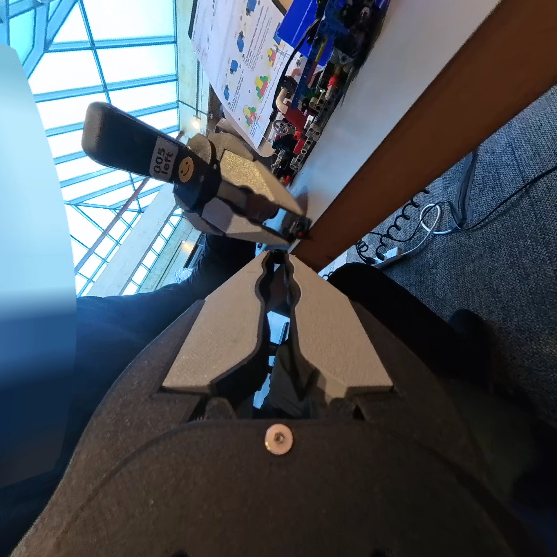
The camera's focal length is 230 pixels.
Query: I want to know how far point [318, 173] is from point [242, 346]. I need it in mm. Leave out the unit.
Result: 179
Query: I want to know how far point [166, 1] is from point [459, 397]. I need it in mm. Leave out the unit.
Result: 7774
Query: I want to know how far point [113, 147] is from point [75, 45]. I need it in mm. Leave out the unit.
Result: 6690
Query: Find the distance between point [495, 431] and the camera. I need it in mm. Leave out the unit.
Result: 216
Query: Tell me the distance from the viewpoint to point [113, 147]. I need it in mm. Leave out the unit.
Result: 188
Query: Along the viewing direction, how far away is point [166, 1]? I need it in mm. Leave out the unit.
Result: 4787
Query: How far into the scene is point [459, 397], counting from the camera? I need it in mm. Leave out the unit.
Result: 259
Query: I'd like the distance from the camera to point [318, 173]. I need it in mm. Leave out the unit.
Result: 205
